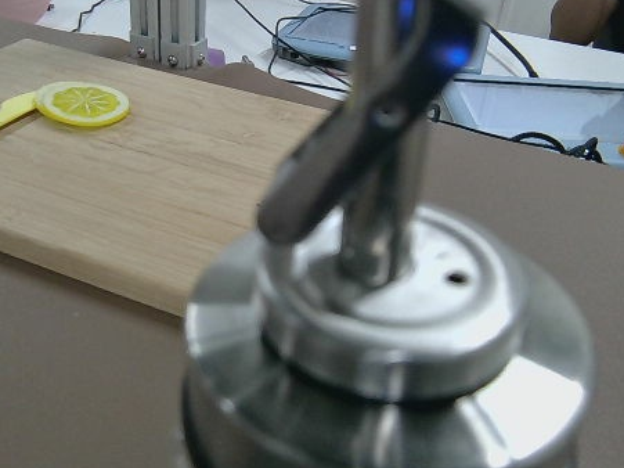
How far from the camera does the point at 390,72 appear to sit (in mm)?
122

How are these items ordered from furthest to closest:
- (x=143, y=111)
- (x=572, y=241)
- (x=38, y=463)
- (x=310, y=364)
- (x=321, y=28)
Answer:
(x=321, y=28), (x=143, y=111), (x=572, y=241), (x=38, y=463), (x=310, y=364)

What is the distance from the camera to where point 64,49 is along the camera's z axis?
1.800ft

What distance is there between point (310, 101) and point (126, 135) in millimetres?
170

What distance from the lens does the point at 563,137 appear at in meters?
0.707

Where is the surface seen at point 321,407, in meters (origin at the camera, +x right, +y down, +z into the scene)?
(0.002, 0.037, 0.137)

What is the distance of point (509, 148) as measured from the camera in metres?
0.500

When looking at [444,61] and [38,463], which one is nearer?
[444,61]

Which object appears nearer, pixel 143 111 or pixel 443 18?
pixel 443 18

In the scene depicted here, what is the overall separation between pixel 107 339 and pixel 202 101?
0.792 ft

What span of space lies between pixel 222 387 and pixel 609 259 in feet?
1.045

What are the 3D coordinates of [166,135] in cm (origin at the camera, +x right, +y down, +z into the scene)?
(-10.0, -6.8, 43.4)

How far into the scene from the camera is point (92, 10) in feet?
3.376

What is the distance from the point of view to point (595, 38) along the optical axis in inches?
53.61

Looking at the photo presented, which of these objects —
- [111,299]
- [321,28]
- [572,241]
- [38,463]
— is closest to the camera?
[38,463]

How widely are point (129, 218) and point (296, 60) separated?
61.7 centimetres

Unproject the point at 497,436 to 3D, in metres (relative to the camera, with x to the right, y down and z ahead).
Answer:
(0.038, 0.041, 0.135)

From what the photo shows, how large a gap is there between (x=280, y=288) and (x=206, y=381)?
0.026 meters

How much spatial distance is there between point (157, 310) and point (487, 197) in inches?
9.41

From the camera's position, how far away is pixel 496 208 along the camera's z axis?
1.401 feet

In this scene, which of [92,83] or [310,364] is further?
[92,83]

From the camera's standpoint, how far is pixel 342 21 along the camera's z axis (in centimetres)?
100.0

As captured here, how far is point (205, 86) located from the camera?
0.507m
